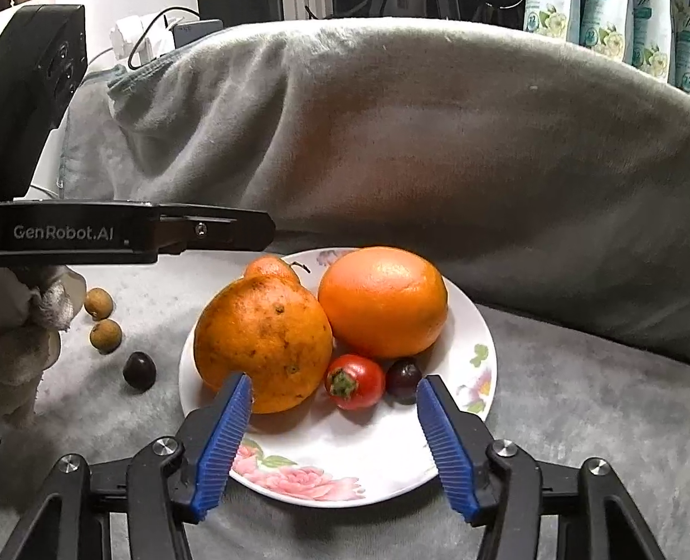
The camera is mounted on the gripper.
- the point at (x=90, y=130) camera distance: 33.6 cm
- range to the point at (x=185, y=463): 6.6 cm
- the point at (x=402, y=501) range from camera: 14.3 cm
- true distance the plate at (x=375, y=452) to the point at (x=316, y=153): 19.2 cm
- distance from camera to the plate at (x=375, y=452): 15.5 cm
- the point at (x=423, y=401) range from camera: 10.7 cm
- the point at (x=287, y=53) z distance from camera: 19.5 cm
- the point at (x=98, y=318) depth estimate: 24.5 cm
